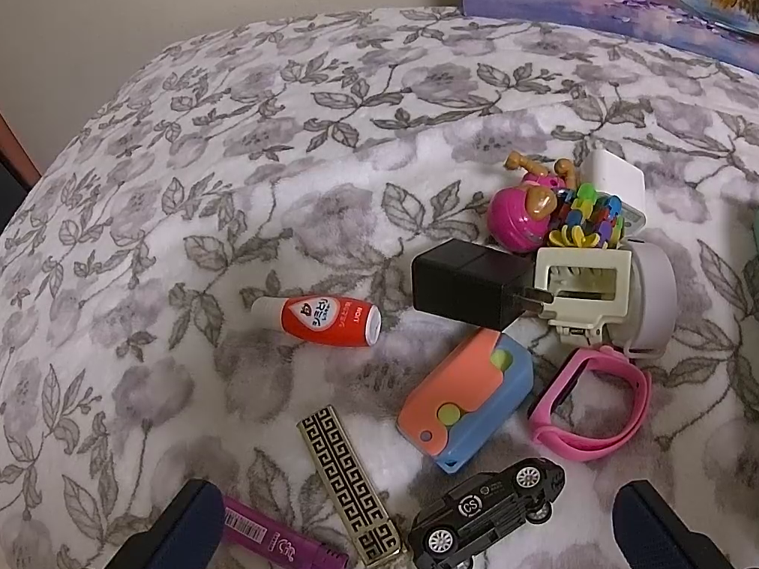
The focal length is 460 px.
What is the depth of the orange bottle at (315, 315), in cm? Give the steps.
Real span ≈ 2.6 cm
Opposite edges: (313, 343), (318, 295)
Span in the image = √((318 − 313)² + (343 − 295)²) = 48 px
Distance = focal length × real span ÷ span in the image = 460 × 2.6 ÷ 48 = 24.9 cm
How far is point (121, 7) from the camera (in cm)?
51.6
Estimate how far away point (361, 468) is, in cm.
20.6
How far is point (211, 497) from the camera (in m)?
0.099
